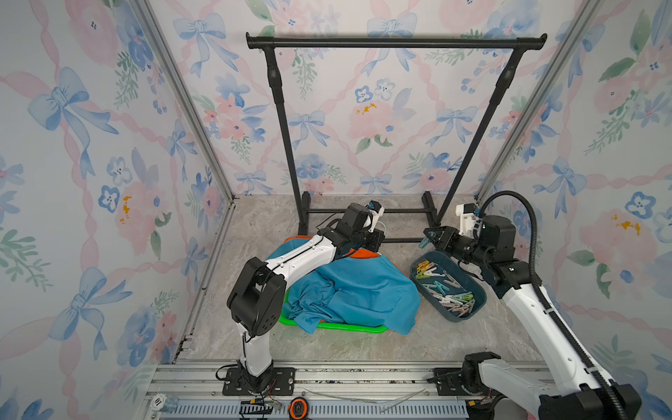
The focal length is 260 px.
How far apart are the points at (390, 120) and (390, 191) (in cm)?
36.5
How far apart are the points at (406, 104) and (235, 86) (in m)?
0.598
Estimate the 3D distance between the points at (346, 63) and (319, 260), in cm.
65.3
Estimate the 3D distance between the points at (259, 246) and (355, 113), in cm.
64.0
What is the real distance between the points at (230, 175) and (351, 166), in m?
0.547
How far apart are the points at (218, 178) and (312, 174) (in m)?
0.409
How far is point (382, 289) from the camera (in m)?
0.799
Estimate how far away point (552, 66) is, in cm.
81.4
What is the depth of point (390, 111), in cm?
96.1
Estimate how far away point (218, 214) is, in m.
1.186
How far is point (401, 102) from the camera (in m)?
0.938
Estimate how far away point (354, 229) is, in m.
0.699
